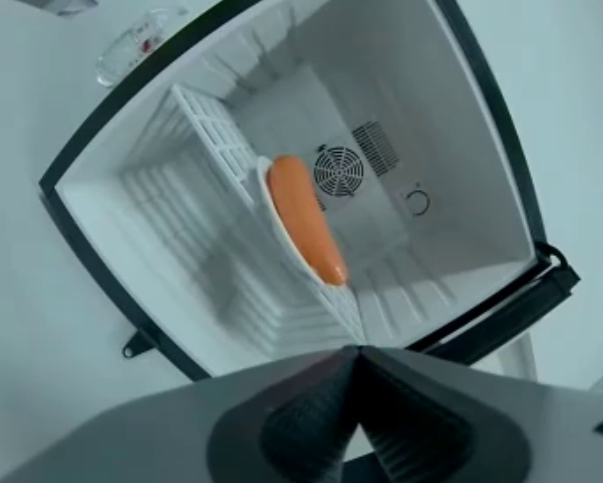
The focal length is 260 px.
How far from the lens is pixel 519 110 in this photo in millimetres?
583

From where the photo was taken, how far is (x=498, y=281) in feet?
0.845

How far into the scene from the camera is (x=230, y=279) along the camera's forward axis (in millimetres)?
450

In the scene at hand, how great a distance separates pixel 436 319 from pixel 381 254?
0.191 metres

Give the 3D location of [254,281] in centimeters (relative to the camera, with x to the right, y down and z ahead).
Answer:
(-8.5, 7.2, 49.0)

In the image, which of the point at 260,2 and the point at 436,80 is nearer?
the point at 260,2

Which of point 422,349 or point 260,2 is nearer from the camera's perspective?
point 260,2

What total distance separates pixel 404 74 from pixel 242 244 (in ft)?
1.214

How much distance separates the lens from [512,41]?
500mm

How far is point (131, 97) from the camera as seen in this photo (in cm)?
20.8

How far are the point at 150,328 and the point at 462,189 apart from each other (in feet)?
1.429

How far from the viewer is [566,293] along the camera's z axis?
7.98 inches

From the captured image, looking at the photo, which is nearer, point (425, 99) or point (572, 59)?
point (425, 99)

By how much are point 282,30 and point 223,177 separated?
0.262m

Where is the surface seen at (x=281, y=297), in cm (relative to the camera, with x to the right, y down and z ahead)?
(-3.9, 10.4, 50.5)

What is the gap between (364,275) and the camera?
0.448 metres

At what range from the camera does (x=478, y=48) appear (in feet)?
0.550

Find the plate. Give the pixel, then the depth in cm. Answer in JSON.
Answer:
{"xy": [277, 226], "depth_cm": 24.5}
